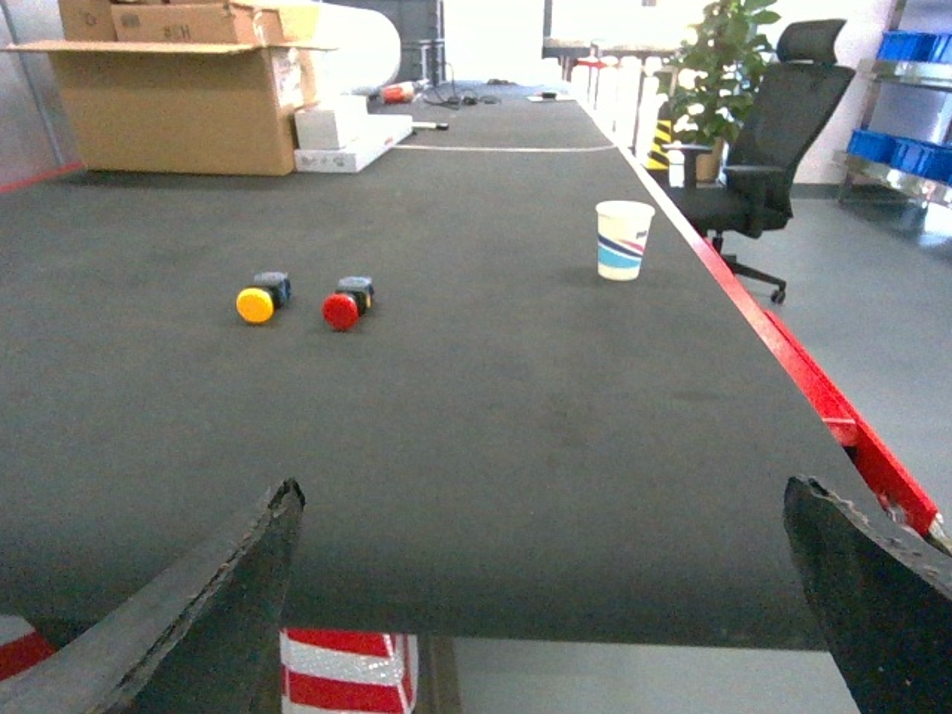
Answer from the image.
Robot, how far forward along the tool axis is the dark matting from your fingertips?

31 centimetres.

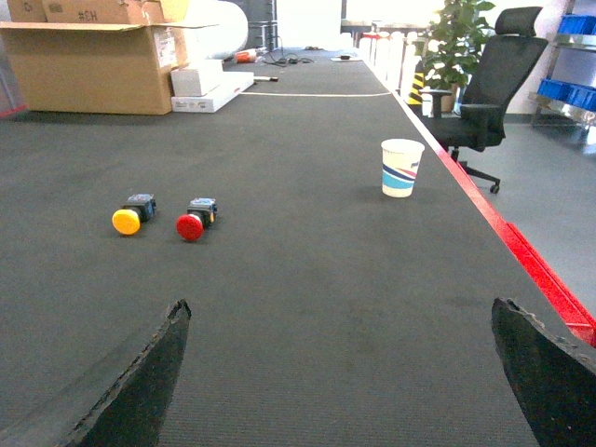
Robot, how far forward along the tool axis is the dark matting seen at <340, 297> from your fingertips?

27 centimetres.

